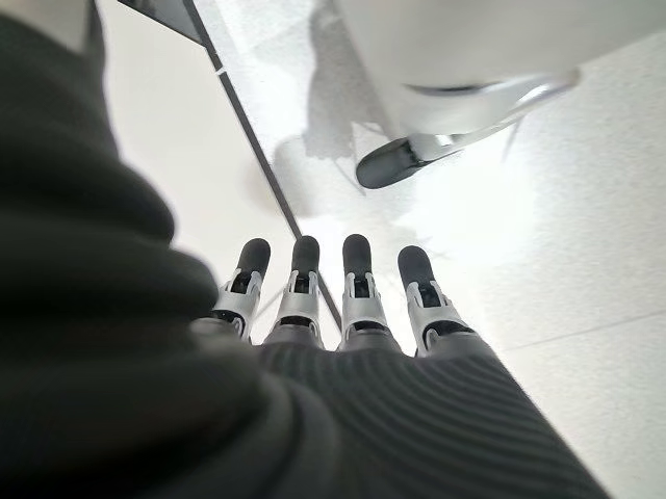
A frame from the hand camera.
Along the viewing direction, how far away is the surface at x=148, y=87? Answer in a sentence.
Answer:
From the lens, the surface at x=148, y=87 is about 40.7 centimetres away.
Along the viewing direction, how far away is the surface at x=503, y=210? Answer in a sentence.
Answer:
From the lens, the surface at x=503, y=210 is about 49.6 centimetres away.
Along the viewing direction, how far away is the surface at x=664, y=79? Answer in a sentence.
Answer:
From the lens, the surface at x=664, y=79 is about 43.2 centimetres away.
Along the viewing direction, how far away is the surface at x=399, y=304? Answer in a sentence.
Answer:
From the lens, the surface at x=399, y=304 is about 57.0 centimetres away.
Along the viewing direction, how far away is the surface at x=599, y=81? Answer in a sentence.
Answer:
From the lens, the surface at x=599, y=81 is about 45.0 centimetres away.
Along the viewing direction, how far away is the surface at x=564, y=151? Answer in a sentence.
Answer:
From the lens, the surface at x=564, y=151 is about 46.1 centimetres away.
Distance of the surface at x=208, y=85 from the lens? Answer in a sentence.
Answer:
Seen from the camera, the surface at x=208, y=85 lies at a depth of 55.7 centimetres.
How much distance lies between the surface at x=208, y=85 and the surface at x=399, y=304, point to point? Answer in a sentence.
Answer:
The direct distance between the surface at x=208, y=85 and the surface at x=399, y=304 works out to 49.4 centimetres.
